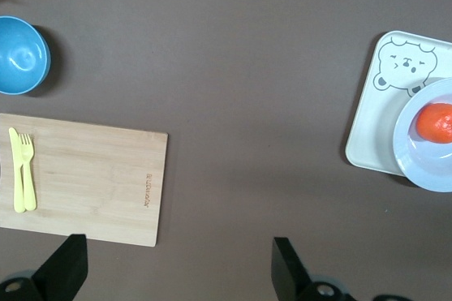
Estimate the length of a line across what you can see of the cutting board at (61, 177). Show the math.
Actual size ≈ 32.6 cm
Opposite edges: (0, 170), (161, 190)
Size in pixels = sqrt((161 - 0)^2 + (190 - 170)^2) = 162 px
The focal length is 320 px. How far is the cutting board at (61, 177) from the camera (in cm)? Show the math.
Depth = focal length * actual size / size in pixels = 320 * 32.6 / 162 = 64.4 cm
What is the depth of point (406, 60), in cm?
59.8
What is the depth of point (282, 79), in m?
0.61
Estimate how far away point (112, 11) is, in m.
0.59
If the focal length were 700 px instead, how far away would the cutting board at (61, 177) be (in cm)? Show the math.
Depth = focal length * actual size / size in pixels = 700 * 32.6 / 162 = 140.9 cm
